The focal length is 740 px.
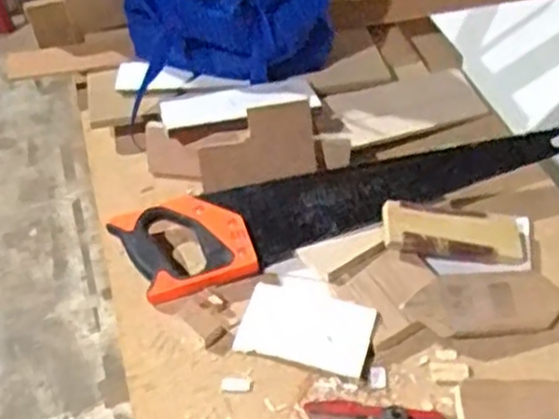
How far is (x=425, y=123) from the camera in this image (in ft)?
2.912

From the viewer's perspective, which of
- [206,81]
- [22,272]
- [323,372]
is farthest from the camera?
[22,272]

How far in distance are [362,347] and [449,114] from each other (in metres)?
0.367

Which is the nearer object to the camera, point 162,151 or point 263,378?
point 263,378

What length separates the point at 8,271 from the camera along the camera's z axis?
179.8 cm

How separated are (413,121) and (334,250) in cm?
20.2

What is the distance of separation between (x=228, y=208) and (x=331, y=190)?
0.114m

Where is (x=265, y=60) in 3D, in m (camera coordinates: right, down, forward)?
(-0.017, -0.182, 0.902)

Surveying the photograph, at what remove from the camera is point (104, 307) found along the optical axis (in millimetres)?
1710

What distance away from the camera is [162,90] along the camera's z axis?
898 mm

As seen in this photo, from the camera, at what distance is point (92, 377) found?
158.4 centimetres

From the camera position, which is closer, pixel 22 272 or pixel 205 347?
pixel 205 347

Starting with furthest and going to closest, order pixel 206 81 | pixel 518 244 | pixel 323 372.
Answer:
pixel 206 81
pixel 518 244
pixel 323 372

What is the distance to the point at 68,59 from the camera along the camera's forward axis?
3.093 feet

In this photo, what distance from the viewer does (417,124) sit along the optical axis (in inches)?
34.80

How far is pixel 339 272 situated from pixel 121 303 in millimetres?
231

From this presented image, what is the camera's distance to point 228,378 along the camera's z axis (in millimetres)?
718

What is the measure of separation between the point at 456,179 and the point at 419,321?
16.0 cm

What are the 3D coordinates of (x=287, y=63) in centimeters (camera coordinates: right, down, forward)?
(1.0, -18.0, 91.2)

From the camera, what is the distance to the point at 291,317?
74.7 centimetres

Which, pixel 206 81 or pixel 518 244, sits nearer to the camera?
pixel 518 244

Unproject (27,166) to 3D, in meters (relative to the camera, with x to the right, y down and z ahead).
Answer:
(-0.663, -0.113, 1.922)

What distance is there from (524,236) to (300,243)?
24.4cm
